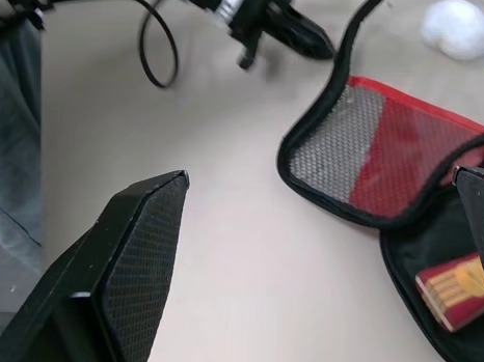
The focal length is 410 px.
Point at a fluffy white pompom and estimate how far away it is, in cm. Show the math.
Location: (456, 28)
Edges: (447, 54), (473, 5)
Apparent span = sqrt((473 - 447)**2 + (54 - 5)**2) = 55 px
Actual span ~ 4.8 cm
Distance from the camera = focal length * actual span / apparent span = 410 * 4.8 / 55 = 35.8 cm
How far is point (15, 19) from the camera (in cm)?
29.8
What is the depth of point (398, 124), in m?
0.314
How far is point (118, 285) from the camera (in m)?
0.065
